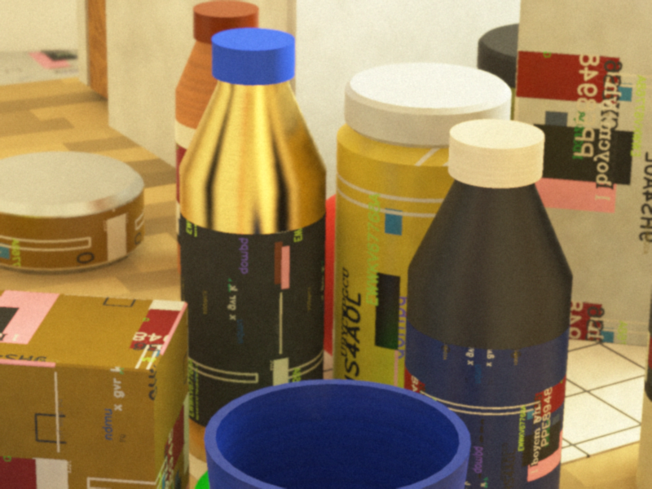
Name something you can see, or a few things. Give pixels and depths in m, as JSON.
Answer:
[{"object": "can", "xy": [68, 213], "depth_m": 0.918}]

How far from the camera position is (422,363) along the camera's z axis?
64.7 centimetres

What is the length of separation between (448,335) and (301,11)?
0.338m

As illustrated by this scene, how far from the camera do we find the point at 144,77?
108.9 cm

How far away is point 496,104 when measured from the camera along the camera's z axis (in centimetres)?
70.7

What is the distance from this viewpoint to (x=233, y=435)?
0.545m

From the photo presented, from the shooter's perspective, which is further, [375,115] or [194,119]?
[194,119]

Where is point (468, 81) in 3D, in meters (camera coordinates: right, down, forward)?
(0.052, -0.060, 0.728)

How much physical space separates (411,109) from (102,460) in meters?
0.162

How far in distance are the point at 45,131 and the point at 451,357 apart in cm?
54.1

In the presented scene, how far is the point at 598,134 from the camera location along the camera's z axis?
32.74 inches

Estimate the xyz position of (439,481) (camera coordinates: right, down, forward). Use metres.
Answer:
(0.029, 0.060, 0.507)

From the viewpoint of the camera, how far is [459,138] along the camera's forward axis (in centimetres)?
63.0

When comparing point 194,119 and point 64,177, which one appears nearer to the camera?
point 194,119

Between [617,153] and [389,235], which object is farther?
[617,153]

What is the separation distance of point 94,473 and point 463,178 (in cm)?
16.2

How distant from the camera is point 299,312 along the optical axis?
0.733m

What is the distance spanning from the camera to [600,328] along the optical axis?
2.829 feet
